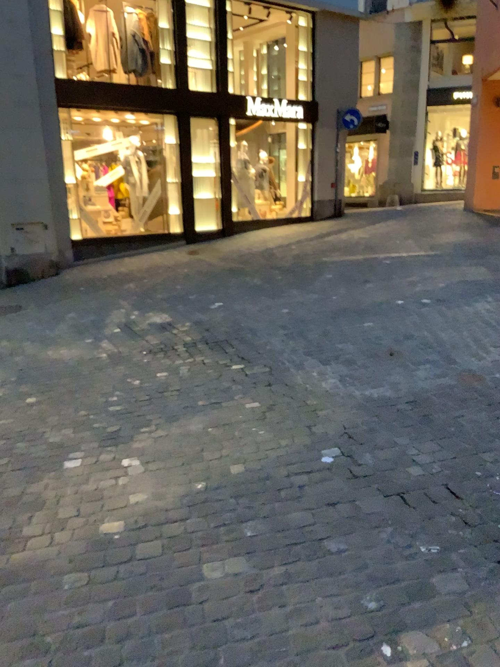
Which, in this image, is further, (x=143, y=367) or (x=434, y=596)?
(x=143, y=367)

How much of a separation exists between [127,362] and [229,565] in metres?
3.01

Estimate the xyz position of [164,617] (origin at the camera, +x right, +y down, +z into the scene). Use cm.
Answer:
(-28, 95, 182)

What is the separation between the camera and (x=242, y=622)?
177cm

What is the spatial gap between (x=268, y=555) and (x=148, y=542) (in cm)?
50

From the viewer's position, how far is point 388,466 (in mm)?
2641

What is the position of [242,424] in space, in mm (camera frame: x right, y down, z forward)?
(-40, 591, 3328)

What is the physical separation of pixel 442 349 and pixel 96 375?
9.10 ft

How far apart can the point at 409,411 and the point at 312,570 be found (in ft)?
4.93

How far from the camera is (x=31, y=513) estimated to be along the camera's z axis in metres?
2.53

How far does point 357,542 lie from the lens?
2102mm

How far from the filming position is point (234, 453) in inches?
116

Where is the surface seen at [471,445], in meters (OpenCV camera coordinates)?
(1.11, 0.59, 2.77)

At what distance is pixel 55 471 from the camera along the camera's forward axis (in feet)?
9.59

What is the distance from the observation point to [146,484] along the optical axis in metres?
2.69

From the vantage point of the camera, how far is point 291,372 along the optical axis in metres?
4.14

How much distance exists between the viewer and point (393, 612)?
68.8 inches

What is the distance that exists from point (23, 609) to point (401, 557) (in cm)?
133

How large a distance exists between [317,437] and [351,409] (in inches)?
17.0
